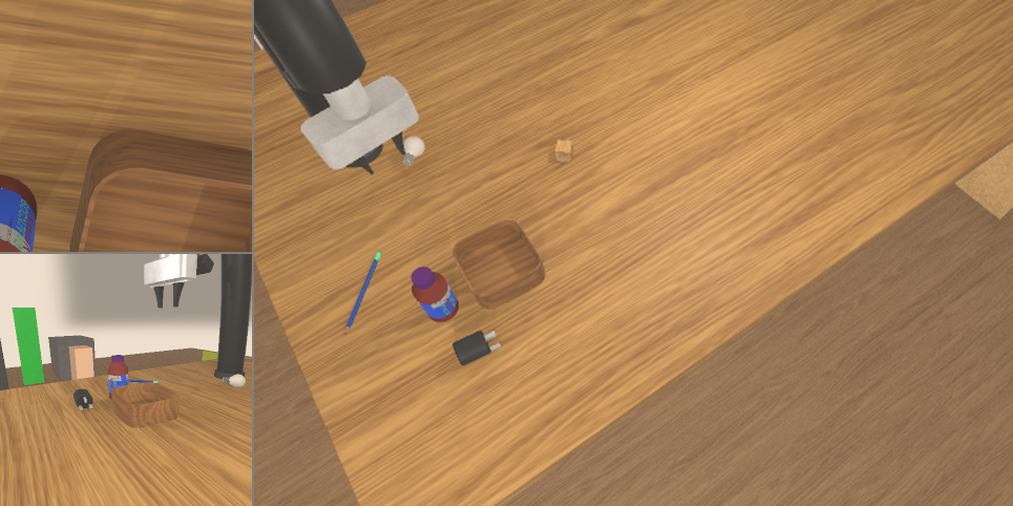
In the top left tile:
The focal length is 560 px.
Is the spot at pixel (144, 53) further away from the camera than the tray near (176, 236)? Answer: no
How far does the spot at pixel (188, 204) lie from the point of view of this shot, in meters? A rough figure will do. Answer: 0.36
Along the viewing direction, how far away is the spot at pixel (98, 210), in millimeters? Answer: 357
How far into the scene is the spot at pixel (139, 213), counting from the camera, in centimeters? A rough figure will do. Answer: 36
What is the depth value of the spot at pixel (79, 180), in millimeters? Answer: 350
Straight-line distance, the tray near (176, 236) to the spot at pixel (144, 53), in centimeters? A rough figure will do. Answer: 13
